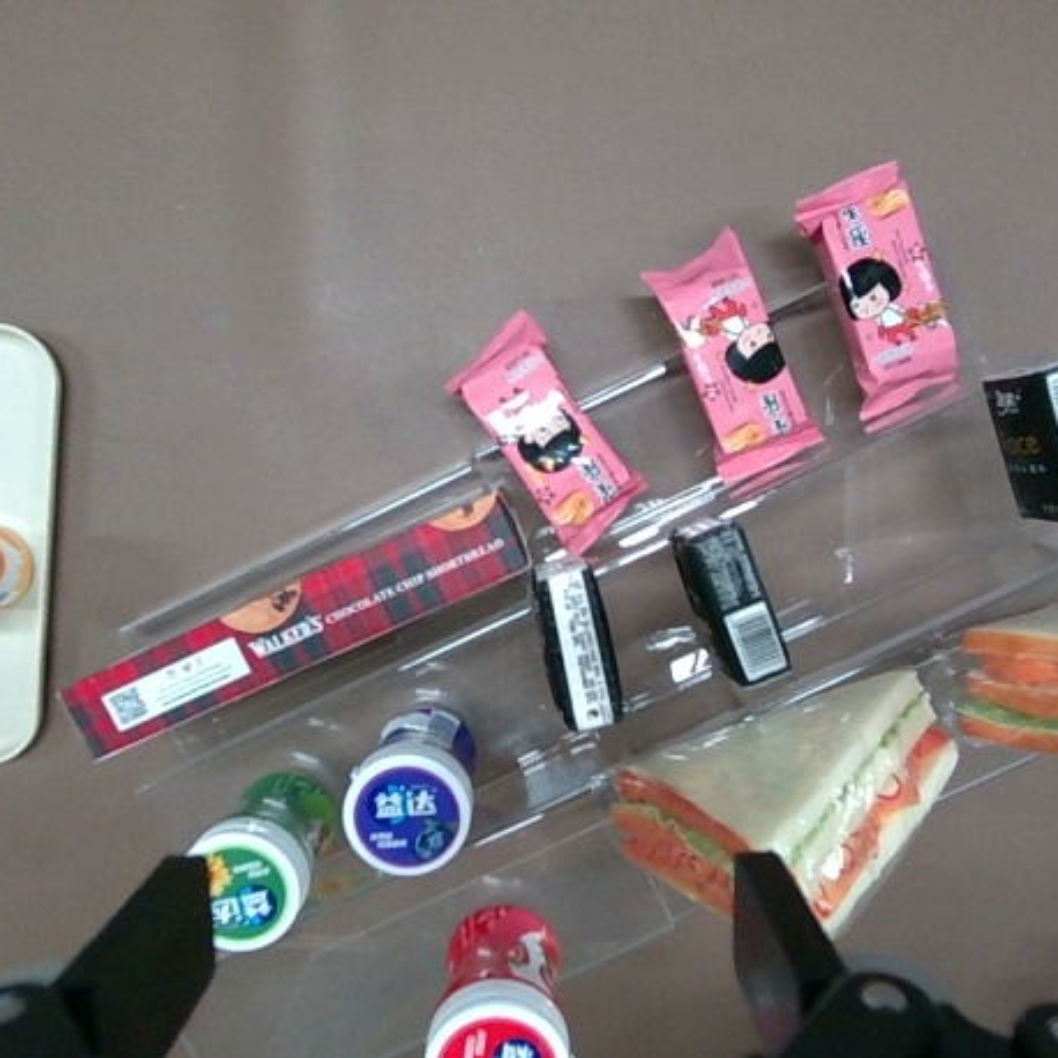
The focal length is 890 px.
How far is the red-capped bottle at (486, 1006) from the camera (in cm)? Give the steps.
Physical size ≈ 4.8 cm
Edges: (437, 1006), (560, 1006)
Apparent size = 560 - 437 = 123 px
Distance = focal length · physical size / apparent size = 890 · 4.8 / 123 = 34.7 cm
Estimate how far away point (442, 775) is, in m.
0.383
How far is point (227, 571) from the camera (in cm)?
53.1
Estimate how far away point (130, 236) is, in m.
0.519
